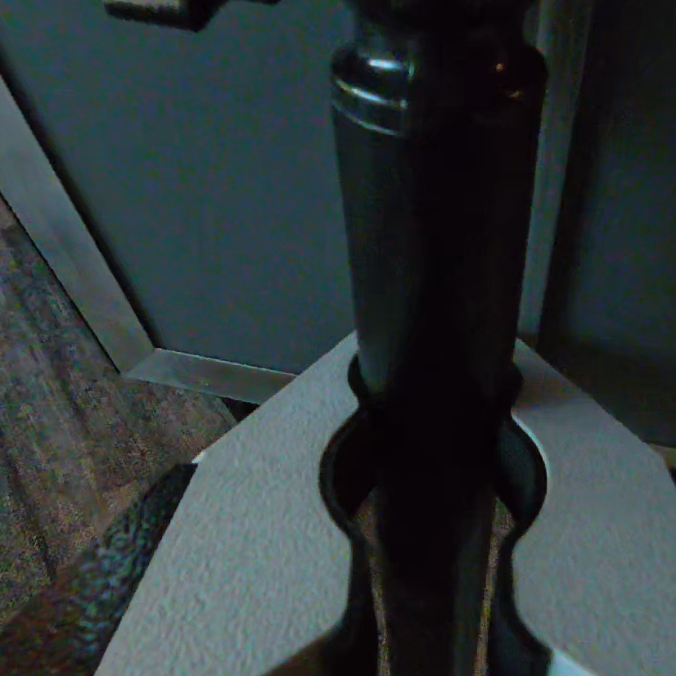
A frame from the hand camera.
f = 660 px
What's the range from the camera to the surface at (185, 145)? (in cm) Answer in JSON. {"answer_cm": 14.7}
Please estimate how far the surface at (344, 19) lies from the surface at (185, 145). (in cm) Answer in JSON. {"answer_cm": 4.7}
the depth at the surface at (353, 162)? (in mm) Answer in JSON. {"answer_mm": 76}
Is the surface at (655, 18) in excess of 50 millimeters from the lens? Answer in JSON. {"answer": true}
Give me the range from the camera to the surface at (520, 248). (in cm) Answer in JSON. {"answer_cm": 8.1}
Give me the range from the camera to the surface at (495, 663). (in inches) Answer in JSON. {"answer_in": 2.8}
